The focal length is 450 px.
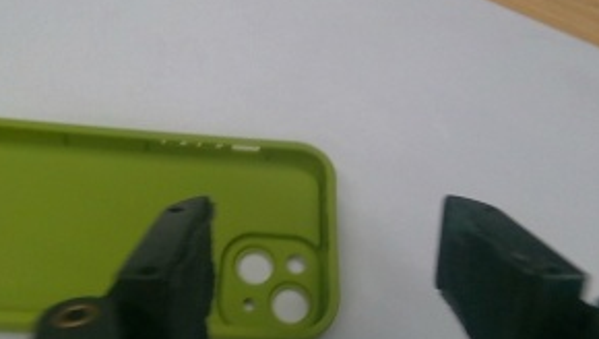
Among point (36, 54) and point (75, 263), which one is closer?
point (75, 263)

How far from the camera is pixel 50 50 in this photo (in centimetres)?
20.5

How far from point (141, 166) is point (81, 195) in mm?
25

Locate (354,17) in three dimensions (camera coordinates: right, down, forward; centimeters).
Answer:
(2.9, -8.0, 24.5)

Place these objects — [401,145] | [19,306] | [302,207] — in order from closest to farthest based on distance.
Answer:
[19,306] < [302,207] < [401,145]

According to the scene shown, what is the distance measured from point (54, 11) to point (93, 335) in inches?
8.23

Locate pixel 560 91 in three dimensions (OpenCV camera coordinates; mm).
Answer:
(132, -39, 233)

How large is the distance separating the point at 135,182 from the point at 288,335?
82 millimetres

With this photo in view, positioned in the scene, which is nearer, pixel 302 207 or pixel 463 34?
pixel 302 207

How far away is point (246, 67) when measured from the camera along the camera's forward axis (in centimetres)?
21.5

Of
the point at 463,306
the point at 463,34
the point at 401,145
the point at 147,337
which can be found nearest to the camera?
the point at 147,337

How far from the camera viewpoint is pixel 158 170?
6.90 inches

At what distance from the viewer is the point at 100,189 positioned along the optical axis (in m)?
0.167

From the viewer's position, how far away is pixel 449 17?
25.5cm

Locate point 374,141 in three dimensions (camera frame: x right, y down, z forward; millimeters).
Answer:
(33, -12, 200)

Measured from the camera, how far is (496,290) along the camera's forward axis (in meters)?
0.078

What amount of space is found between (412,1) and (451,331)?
183 mm

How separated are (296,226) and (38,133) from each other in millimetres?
106

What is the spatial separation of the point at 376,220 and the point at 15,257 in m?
0.132

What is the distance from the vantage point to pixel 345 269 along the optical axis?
16.4 centimetres

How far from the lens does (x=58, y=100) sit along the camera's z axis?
0.190m

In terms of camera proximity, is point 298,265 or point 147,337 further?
point 298,265

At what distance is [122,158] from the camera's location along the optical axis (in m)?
0.176
